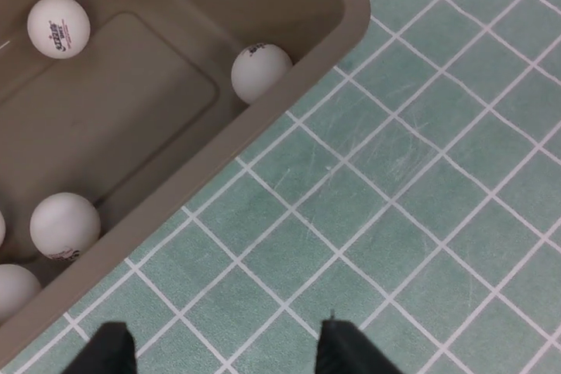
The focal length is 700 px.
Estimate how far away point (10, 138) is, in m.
0.457
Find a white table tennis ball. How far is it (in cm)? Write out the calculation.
Pixel: (60, 26)
Edge pixels: (27, 27), (90, 27)
Span in pixels = 90 - 27 = 63 px
Physical span ≈ 4.0 cm
Depth = focal length · physical span / span in pixels = 700 · 4.0 / 63 = 44.4 cm
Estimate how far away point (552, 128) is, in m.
0.475
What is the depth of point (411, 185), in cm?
45.4
